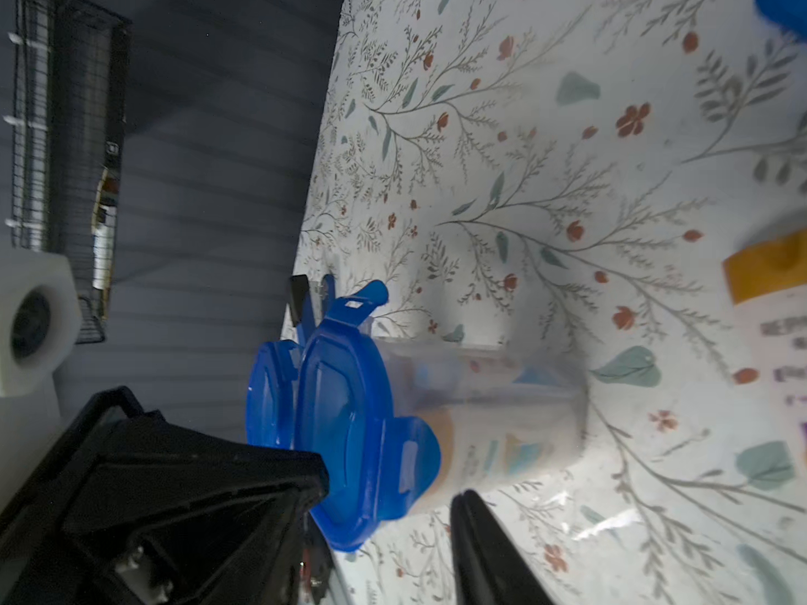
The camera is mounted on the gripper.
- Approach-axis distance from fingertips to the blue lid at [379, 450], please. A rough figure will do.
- 3 cm along the approach axis.
